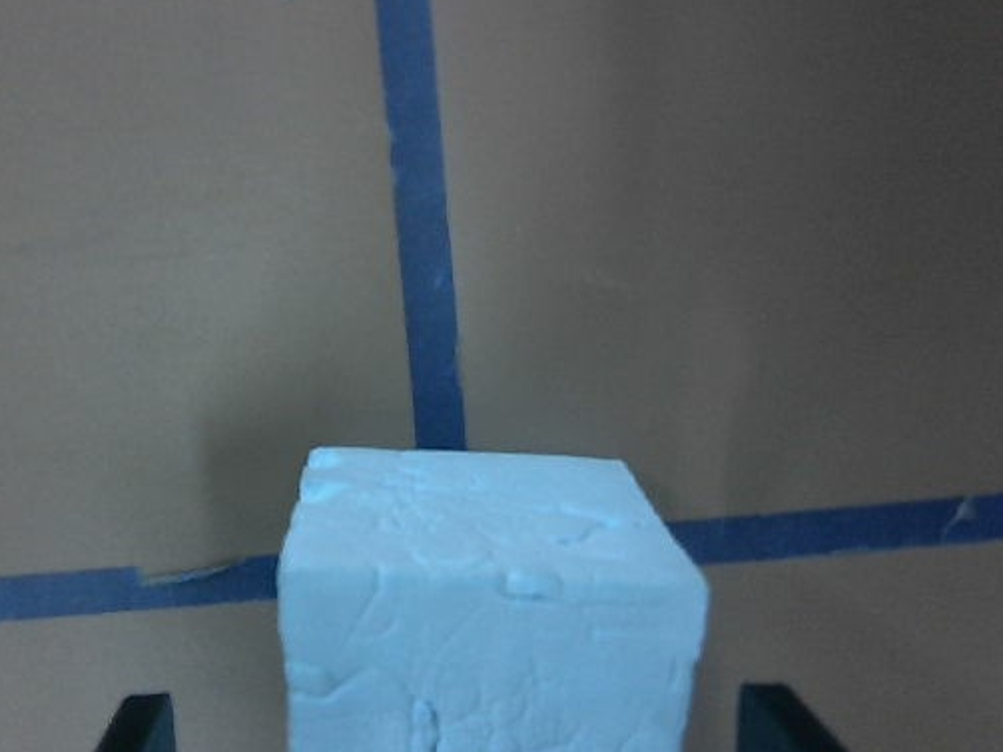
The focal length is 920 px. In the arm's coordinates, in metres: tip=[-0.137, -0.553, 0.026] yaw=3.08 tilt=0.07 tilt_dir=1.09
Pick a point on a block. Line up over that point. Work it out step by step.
Block: at (495, 613)
Going straight down, the gripper lands at: (449, 710)
Gap right in the picture ≈ 0.005 m
Gap up in the picture ≈ 0.030 m
Picture right, in the arm's axes = (cos(yaw), sin(yaw)) = (cos(3.08), sin(3.08)) = (-0.998, 0.062)
Picture up, in the arm's axes = (-sin(yaw), cos(yaw)) = (-0.062, -0.998)
Move = gap right × picture right + gap up × picture up = 0.005 × (-0.998, 0.062) + 0.030 × (-0.062, -0.998) = (-0.007, -0.030) m
Goal = tip + move = (-0.137, -0.553) + (-0.007, -0.030) = (-0.144, -0.583) m
Length of the move = √((-0.007)² + (-0.030)²) = 0.031 m
Lined up before moving (within 0.02 m)? 0.031 ≥ 0.02, so no
